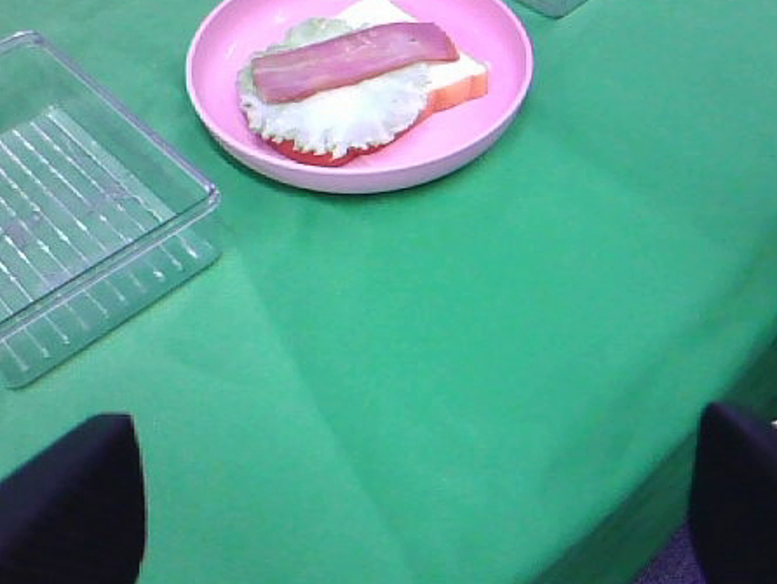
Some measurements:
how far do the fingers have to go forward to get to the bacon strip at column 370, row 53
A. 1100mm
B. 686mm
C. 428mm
C
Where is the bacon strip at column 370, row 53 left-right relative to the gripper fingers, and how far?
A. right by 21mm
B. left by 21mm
B
